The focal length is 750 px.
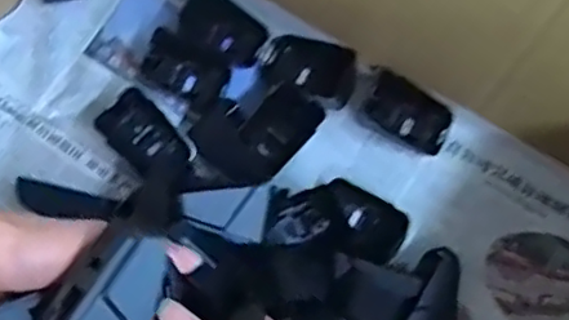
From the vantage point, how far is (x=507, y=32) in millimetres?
449

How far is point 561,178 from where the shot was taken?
56.3cm

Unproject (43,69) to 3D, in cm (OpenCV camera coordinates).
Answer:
(-18.8, -7.1, 57.9)

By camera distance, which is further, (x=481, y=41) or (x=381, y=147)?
(x=381, y=147)

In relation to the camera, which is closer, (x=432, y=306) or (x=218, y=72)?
(x=432, y=306)

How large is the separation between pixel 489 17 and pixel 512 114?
11.2 cm

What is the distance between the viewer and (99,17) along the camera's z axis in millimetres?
583

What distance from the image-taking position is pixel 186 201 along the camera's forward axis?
18.39 inches

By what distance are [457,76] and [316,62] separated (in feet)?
0.389

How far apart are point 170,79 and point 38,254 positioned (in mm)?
235

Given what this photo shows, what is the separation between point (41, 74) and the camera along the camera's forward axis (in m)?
0.578

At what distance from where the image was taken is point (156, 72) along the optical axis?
1.823ft

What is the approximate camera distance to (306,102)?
551 millimetres

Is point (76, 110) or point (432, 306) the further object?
point (76, 110)

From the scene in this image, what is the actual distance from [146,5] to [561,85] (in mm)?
319

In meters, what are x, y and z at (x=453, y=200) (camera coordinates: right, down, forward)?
(0.127, 0.031, 0.563)

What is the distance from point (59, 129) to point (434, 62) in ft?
0.910

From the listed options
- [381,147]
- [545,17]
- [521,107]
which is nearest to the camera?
[545,17]

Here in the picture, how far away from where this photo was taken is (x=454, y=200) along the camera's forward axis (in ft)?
1.847

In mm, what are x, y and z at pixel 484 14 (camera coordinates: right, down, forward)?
(118, -86, 444)

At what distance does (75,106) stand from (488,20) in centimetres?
30.8

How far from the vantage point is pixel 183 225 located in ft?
1.528

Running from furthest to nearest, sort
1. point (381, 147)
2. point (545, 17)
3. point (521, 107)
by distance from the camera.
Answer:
point (381, 147) > point (521, 107) > point (545, 17)
